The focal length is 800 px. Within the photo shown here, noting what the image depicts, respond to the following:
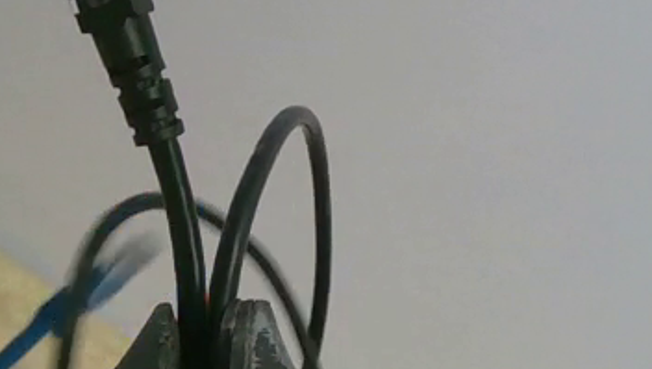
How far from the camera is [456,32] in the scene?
1.457 feet

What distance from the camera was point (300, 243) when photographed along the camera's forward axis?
0.561 metres

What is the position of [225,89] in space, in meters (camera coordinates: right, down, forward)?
(-0.059, -0.054, 0.456)

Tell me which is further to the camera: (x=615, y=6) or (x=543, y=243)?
(x=543, y=243)

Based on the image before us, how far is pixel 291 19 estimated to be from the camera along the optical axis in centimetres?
42.6

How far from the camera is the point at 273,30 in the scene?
43.0 centimetres

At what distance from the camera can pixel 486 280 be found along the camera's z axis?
24.02 inches

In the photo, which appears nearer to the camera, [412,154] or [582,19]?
[582,19]

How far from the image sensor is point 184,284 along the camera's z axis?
138mm

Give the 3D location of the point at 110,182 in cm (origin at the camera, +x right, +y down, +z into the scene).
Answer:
(-13.9, -0.1, 50.1)

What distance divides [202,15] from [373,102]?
4.54 inches

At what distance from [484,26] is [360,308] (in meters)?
0.263

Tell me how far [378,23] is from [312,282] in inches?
8.90

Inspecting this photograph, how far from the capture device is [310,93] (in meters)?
0.464

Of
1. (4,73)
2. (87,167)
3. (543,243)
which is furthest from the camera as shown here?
(543,243)

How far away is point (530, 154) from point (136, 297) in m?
0.299

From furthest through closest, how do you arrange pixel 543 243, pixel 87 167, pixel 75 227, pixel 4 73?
1. pixel 543 243
2. pixel 75 227
3. pixel 87 167
4. pixel 4 73

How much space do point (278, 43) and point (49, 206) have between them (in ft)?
0.642

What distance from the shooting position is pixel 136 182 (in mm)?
503

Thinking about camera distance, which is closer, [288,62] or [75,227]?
[288,62]

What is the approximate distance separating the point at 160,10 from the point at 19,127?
4.79 inches

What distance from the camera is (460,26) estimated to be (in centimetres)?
44.2

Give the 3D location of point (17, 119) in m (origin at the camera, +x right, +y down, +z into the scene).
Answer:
(-0.183, -0.038, 0.457)
